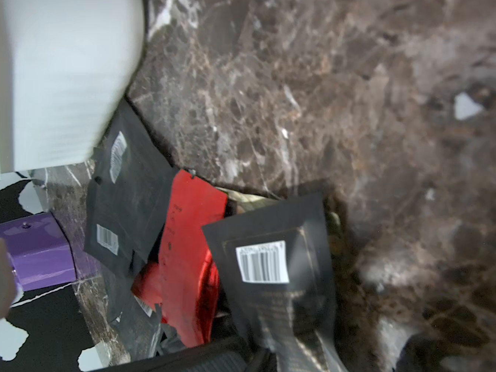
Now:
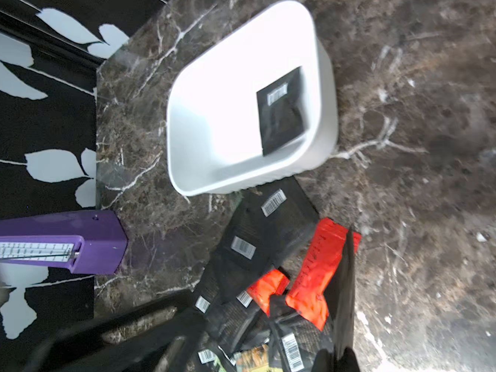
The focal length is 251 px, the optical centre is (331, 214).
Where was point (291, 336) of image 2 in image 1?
hidden
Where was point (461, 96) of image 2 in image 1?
out of view
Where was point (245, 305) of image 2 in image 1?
[148, 314]
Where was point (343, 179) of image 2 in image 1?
[177, 73]
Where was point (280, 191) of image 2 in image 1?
[120, 135]
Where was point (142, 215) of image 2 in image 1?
[65, 212]
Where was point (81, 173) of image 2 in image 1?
[18, 177]
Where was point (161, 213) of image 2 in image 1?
[71, 205]
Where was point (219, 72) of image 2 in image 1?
out of view
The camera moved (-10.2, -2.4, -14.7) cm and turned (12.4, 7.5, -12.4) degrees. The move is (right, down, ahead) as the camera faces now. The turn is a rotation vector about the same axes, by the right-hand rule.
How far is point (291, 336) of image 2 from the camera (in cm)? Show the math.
Match in image 1: hidden, so can't triangulate
Estimated depth ≈ 28.9 cm
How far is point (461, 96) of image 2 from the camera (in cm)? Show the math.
Match in image 1: out of view, so can't triangulate
Estimated depth ≈ 23.4 cm
